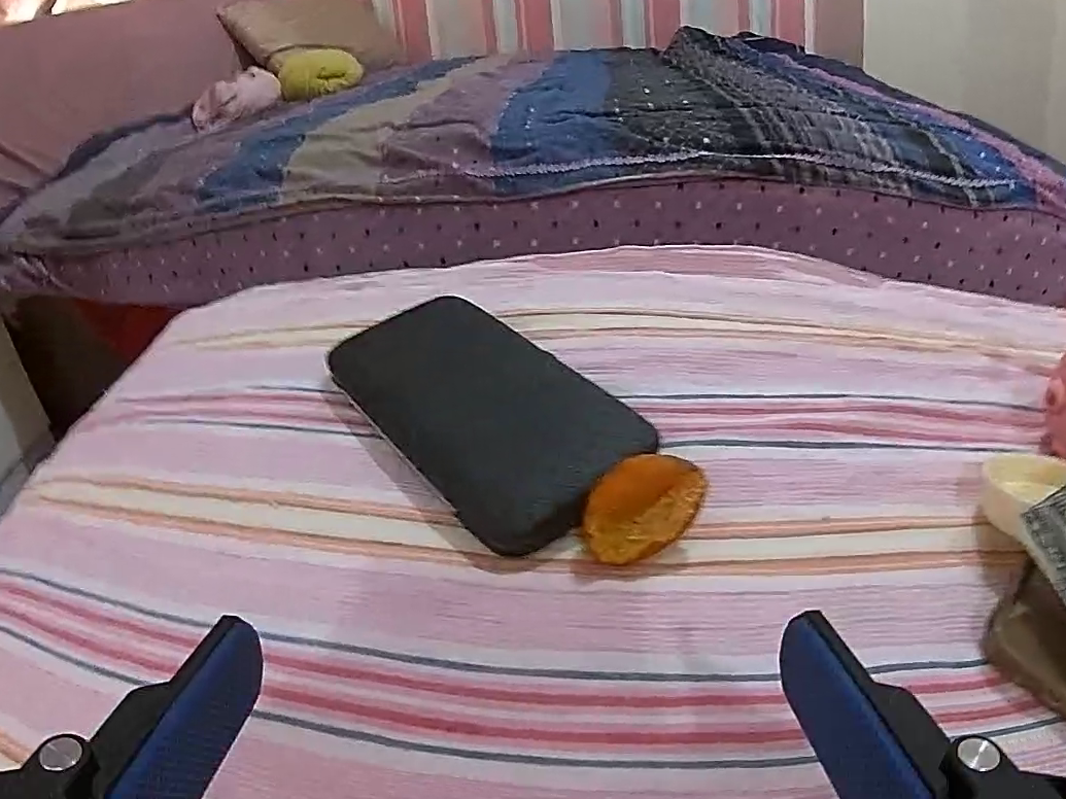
Edge to edge, how wide is the orange peel? Roughly is fine. -> 5 cm
Depth to the orange peel, please. Roughly is fine. -> 20 cm
What is the distance between the camera and the bed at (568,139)? Roughly is fine. -> 76 cm
Along the viewing direction, how far away is the black case? Roughly is fine. -> 25 cm
